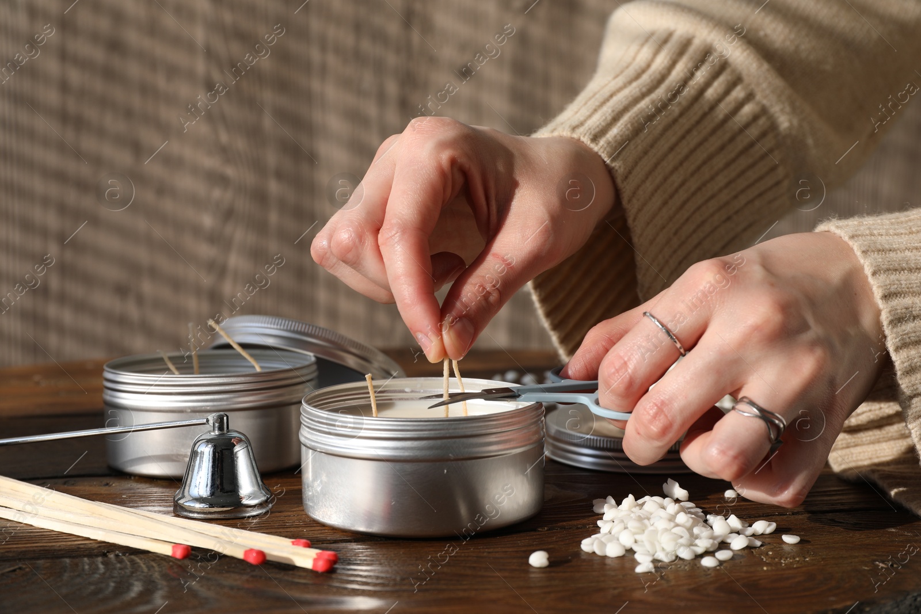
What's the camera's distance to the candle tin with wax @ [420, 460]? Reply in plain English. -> Around 40cm.
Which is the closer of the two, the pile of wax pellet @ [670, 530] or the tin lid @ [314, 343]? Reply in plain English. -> The pile of wax pellet, I think.
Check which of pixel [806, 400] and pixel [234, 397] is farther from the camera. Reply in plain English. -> pixel [234, 397]
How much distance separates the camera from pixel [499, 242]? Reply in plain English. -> Pixel [499, 242] sits about 46cm away.
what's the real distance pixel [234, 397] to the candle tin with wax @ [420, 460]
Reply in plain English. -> That's roughly 10cm.
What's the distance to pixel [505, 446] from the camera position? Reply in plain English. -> 41cm, roughly.
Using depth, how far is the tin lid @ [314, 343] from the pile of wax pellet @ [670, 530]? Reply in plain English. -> It comes to 19cm.
